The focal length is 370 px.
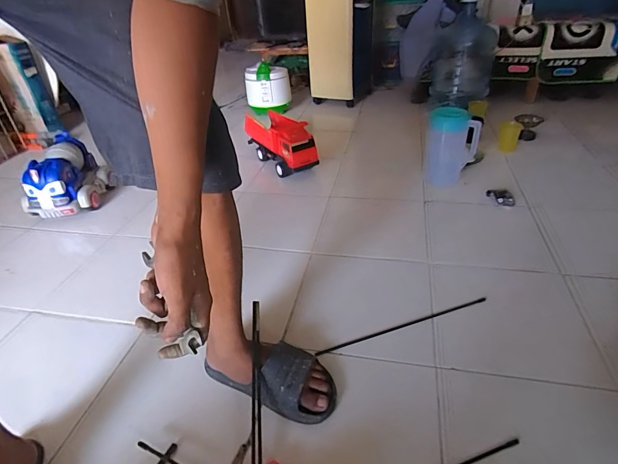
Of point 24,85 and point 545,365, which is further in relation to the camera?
point 24,85

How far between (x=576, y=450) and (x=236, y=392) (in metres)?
0.542

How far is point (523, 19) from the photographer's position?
1.583 metres

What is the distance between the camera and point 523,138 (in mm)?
1380

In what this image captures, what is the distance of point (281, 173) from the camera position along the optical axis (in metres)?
1.312

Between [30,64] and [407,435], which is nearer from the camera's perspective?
[407,435]

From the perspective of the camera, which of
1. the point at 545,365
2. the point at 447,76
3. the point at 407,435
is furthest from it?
the point at 447,76

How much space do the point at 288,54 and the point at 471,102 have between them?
49.87 inches

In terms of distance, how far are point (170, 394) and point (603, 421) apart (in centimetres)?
72.6

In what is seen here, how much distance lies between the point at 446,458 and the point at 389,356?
18.8 centimetres

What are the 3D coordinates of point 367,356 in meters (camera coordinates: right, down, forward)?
(0.111, 0.237, 0.712)

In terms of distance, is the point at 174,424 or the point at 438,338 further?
the point at 438,338

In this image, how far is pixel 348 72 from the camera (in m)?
1.847

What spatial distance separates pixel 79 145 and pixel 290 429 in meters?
1.209

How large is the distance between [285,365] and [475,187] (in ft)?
3.048

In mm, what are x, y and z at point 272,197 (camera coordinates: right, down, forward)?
(-134, -128, 1369)

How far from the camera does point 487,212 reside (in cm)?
118.0

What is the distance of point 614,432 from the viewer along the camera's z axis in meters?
0.582

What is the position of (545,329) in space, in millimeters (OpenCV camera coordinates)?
(487, 201, 759)

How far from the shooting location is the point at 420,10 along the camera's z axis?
1728 mm

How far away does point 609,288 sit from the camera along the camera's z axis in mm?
809

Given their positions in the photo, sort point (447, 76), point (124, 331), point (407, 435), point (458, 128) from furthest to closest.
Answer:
point (447, 76), point (458, 128), point (124, 331), point (407, 435)

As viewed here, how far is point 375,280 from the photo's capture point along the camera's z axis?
3.038 feet
